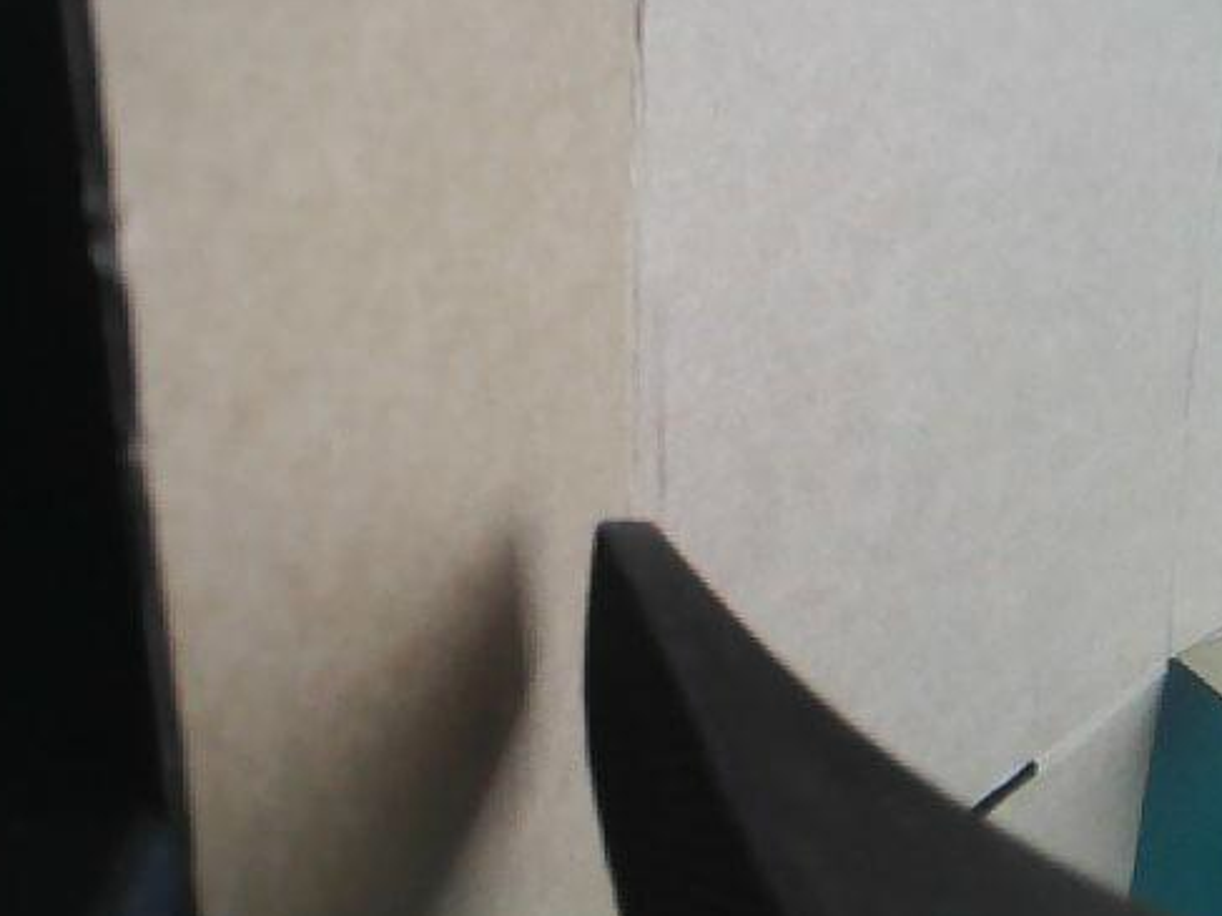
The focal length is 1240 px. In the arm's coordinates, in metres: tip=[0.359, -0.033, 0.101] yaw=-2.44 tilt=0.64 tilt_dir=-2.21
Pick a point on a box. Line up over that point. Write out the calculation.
Box: at (397, 249)
Going straight down, the gripper lands at: (455, 612)
Error right in the picture ≈ -0.015 m
Error up in the picture ≈ 0.040 m
Picture right, in the arm's axes = (cos(yaw), sin(yaw)) = (cos(-2.44), sin(-2.44)) = (-0.764, -0.645)
Picture up, in the arm's axes = (-sin(yaw), cos(yaw)) = (0.645, -0.764)
Move = error right * picture right + error up * picture up = -0.015 * (-0.764, -0.645) + 0.040 * (0.645, -0.764) = (0.037, -0.021) m
Target = tip + move = (0.359, -0.033) + (0.037, -0.021) = (0.396, -0.054) m
Length of the move = sqrt(0.037^2 + (-0.021)^2) = 0.043 m
Lined up already (within 0.02 m)? 0.043 >= 0.02, so no
